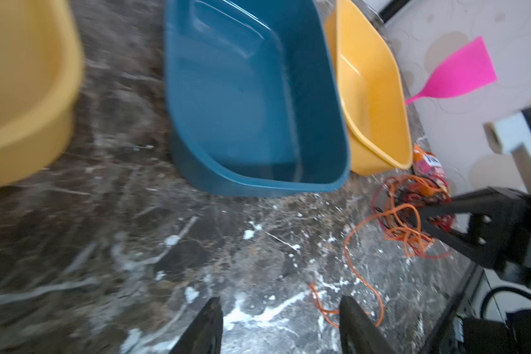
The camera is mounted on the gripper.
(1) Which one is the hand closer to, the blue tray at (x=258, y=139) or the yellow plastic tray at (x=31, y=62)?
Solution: the blue tray
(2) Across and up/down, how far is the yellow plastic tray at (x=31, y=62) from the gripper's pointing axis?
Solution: left: 6.0 inches / up: 3.7 inches
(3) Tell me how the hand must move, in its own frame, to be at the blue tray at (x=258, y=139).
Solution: left: 0.8 inches / up: 1.2 inches / forward: 6.4 inches
